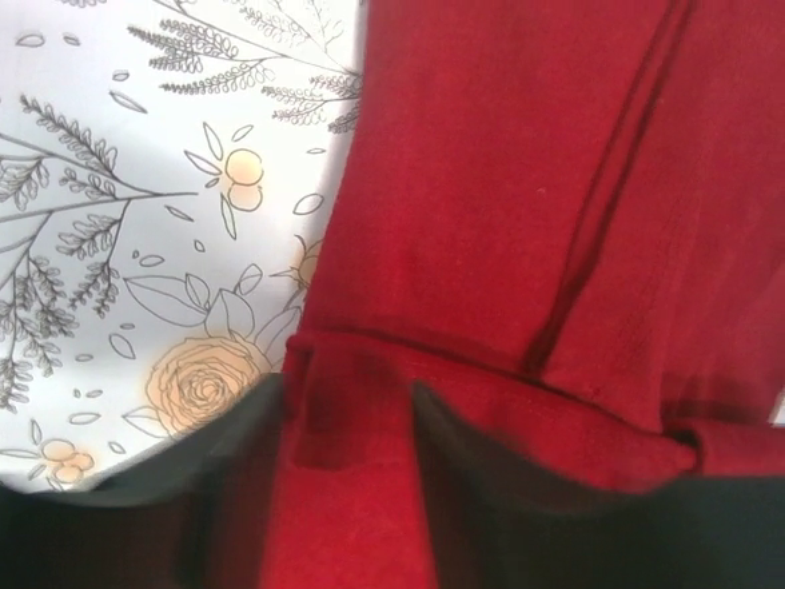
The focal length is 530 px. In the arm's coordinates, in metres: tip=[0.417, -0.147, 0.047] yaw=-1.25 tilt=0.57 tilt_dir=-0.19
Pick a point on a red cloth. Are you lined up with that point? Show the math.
Red cloth: at (554, 246)
Where the gripper would land: (334, 375)
Gap right in the picture ≈ 0.073 m
Gap up in the picture ≈ 0.034 m
Picture right, in the arm's axes = (cos(yaw), sin(yaw)) = (cos(-1.25), sin(-1.25)) = (0.315, -0.949)
Picture up, in the arm's axes = (-sin(yaw), cos(yaw)) = (0.949, 0.315)
Move = gap right * picture right + gap up * picture up = 0.073 * (0.315, -0.949) + 0.034 * (0.949, 0.315) = (0.055, -0.059) m
Goal = tip + move = (0.417, -0.147) + (0.055, -0.059) = (0.472, -0.206) m
Distance to move = sqrt(0.055^2 + (-0.059)^2) = 0.081 m
Lined up (within 0.02 m)? 0.081 >= 0.02, so no
